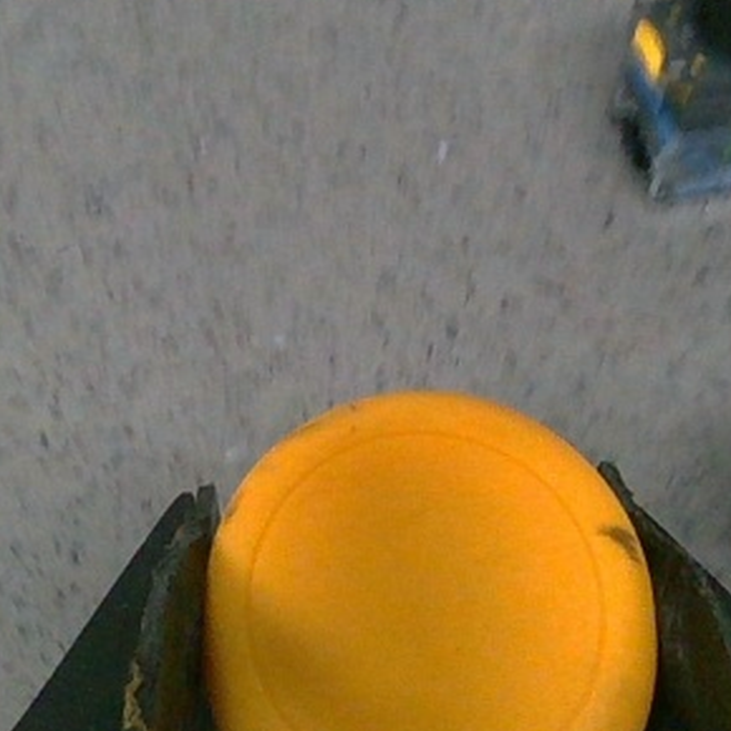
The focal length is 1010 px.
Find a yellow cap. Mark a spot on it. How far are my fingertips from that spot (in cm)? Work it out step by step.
Where the fingertips would meet: at (382, 511), depth ~ 10.2 cm
Yellow cap: at (432, 593), depth ~ 8.0 cm
Ahead = object depth - fingertip depth = 8.0 - 10.2 = -2.2 cm
Right of the fingertips ~ 0.2 cm
Down from the fingertips ~ 0.2 cm
Total distance = sqrt(ahead**2 + right**2 + down**2) = sqrt((-2.2)**2 + 0.2**2 + 0.2**2) = 2.2 cm
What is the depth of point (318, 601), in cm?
8.1
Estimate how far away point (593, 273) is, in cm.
22.3
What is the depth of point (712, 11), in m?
0.195
